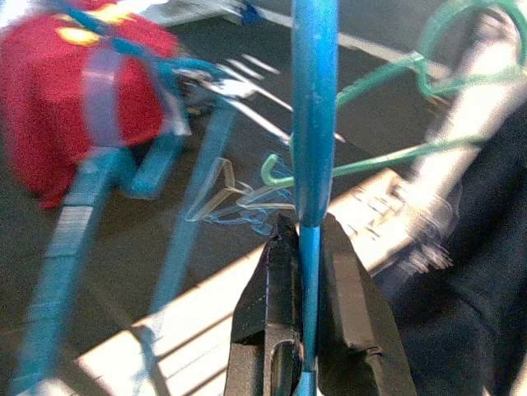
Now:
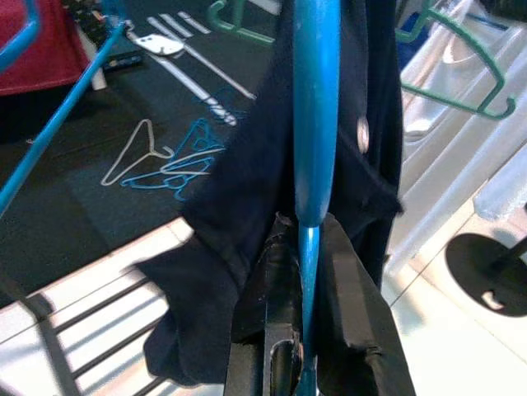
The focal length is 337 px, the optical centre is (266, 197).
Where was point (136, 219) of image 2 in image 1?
[220, 253]
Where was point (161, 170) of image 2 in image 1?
[241, 204]
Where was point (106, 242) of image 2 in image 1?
[194, 274]
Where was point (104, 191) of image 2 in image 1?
[191, 228]
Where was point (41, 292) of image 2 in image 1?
[144, 322]
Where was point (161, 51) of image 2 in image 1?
[236, 95]
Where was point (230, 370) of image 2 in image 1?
on the gripper
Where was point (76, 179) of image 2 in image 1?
[167, 218]
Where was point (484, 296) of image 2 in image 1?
out of view
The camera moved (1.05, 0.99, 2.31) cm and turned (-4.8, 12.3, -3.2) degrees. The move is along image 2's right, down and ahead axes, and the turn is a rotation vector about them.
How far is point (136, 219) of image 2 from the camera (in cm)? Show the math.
In image 1: (220, 253)
Lens distortion: small
Without the rotation = (220, 253) rotated by (4.8, -12.3, 3.2) degrees = (141, 222)
Disparity in x = 141 − 136 = 5 px, too small to triangulate
Estimated depth ≈ 102.1 cm
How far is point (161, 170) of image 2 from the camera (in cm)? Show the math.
In image 1: (241, 204)
Lens distortion: small
Without the rotation = (241, 204) rotated by (4.8, -12.3, 3.2) degrees = (166, 172)
Disparity in x = 166 − 161 = 5 px, too small to triangulate
Estimated depth ≈ 117.5 cm
